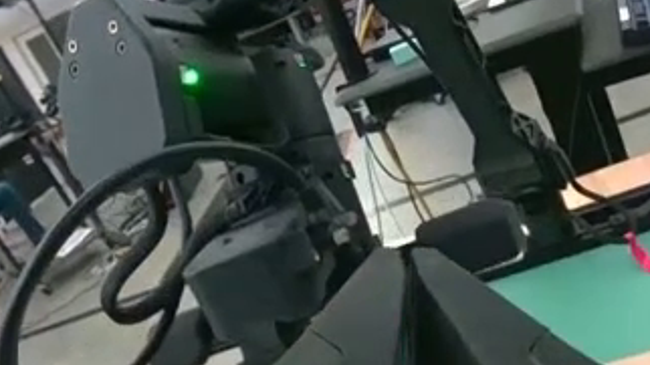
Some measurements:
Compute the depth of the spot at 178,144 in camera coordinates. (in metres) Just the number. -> 0.246
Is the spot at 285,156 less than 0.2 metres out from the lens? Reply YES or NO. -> NO.
